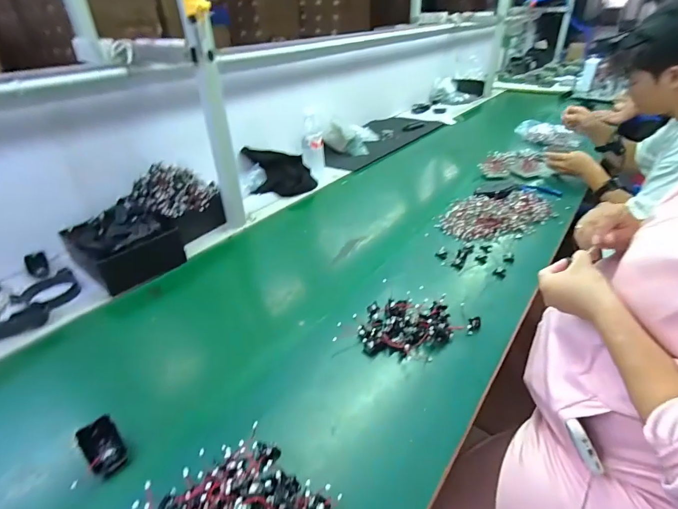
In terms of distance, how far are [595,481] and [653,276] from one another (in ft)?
0.976

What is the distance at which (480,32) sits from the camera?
2.177m

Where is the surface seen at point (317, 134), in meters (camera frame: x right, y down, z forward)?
(-0.069, -0.394, 1.215)

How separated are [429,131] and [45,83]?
4.715ft

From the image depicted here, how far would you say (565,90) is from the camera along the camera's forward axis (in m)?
2.231

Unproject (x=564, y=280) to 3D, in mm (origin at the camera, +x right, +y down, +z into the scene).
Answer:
(317, 37, 522)

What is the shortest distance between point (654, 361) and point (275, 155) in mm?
1117

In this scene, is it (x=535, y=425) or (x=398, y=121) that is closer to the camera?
(x=535, y=425)

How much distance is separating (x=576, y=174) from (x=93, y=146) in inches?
57.32

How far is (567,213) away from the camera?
101.4 centimetres

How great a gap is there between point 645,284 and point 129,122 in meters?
1.263

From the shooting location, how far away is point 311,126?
1189 mm

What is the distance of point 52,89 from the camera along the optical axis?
886 mm

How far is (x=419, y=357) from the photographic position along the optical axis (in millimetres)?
626

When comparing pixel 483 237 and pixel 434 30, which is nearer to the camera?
pixel 483 237

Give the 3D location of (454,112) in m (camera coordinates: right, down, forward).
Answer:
(0.674, -0.827, 2.166)

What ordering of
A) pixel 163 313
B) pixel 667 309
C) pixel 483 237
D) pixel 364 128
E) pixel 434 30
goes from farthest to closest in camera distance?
pixel 434 30 → pixel 364 128 → pixel 483 237 → pixel 163 313 → pixel 667 309

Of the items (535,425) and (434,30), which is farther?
(434,30)

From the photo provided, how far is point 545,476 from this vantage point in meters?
0.551

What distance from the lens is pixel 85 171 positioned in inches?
41.94

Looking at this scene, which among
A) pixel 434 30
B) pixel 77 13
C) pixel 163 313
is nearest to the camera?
pixel 163 313

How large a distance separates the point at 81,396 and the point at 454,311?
28.88 inches

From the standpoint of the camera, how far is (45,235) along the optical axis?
3.306 feet
